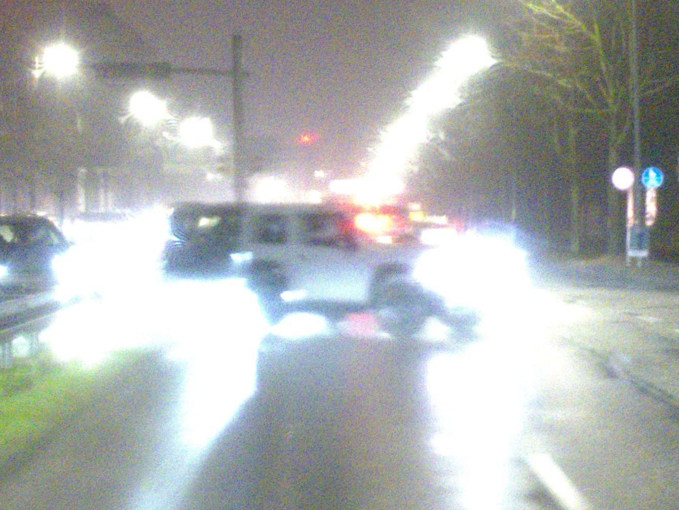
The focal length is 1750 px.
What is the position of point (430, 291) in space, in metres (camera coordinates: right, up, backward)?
(1.17, -0.47, -22.35)

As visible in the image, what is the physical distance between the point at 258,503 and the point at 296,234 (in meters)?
13.8

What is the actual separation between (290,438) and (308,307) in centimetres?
1090

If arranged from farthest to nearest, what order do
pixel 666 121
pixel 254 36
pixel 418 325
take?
1. pixel 666 121
2. pixel 254 36
3. pixel 418 325

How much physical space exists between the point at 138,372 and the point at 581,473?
243 inches

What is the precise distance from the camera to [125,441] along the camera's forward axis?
12387mm

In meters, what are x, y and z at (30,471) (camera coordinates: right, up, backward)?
(-1.83, -1.28, -10.43)

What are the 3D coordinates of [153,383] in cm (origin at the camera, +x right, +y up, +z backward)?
(-175, -121, -1655)

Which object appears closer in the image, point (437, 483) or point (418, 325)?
point (437, 483)

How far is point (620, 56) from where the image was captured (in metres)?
57.9

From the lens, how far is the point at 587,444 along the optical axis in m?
12.2

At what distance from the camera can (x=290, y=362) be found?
1964 cm

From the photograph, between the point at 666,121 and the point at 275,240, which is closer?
the point at 275,240

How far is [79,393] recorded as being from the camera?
13711 millimetres

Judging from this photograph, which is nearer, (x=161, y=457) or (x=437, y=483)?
(x=437, y=483)

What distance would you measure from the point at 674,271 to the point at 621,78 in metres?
10.9

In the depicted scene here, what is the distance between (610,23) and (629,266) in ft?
30.6

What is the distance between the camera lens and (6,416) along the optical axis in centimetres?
1194

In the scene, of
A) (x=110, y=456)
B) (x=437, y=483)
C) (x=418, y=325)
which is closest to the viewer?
(x=437, y=483)

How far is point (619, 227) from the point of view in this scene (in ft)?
173

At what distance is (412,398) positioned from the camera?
15232mm

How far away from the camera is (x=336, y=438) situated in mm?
12648

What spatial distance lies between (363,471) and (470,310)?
463 inches
